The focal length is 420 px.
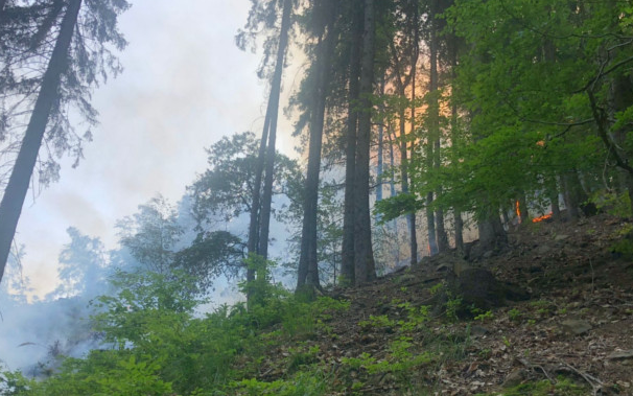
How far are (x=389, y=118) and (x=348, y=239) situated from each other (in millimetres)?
4461

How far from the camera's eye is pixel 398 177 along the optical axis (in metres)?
9.41

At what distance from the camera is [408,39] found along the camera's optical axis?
18.3m

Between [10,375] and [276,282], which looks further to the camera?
[276,282]

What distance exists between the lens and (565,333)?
5618 mm

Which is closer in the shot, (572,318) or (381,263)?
(572,318)

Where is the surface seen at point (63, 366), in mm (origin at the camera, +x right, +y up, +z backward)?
(-3198, -2123, -5046)

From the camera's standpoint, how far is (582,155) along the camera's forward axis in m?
6.57

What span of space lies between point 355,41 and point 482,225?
26.5 ft

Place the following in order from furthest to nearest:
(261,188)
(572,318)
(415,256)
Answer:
(261,188)
(415,256)
(572,318)

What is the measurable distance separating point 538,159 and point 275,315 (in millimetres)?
4980

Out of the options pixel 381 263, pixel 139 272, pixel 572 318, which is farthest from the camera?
pixel 381 263

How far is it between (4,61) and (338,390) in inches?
472

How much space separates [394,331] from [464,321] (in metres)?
1.15

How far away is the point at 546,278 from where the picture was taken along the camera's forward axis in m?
8.39

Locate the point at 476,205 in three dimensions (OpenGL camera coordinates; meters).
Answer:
(2.90, -0.14, -7.84)

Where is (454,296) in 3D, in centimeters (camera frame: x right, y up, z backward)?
(238, -170, -740)

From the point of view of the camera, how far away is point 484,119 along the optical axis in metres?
6.92

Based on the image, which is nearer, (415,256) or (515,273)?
(515,273)

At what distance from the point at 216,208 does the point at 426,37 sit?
1258 centimetres

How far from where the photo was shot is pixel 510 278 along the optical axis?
8.95 m

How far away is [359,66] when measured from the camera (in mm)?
15672

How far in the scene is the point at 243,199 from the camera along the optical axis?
69.1 feet
